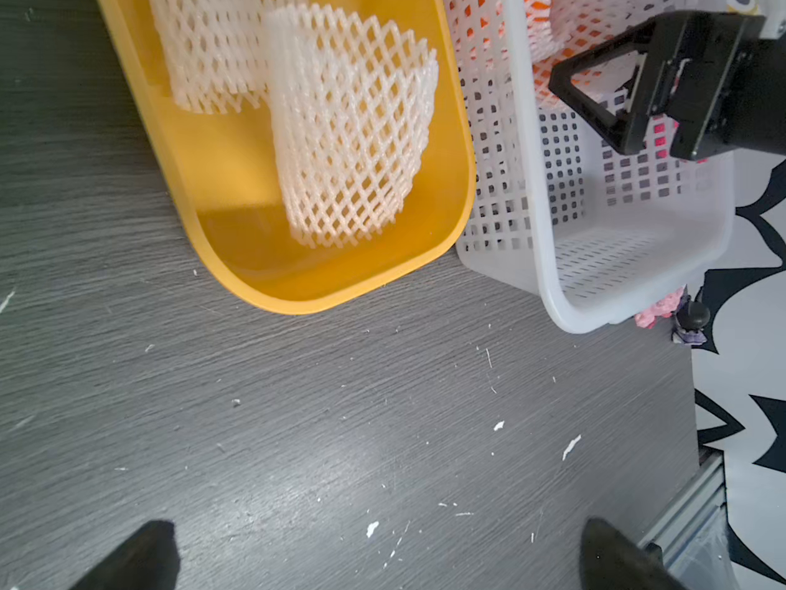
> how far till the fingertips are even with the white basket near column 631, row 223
31.5 cm in the pointing direction.
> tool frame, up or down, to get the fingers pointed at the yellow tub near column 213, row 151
You'd move up.
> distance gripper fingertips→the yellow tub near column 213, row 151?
Distance is 19.8 cm.
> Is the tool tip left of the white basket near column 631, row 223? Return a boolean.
true
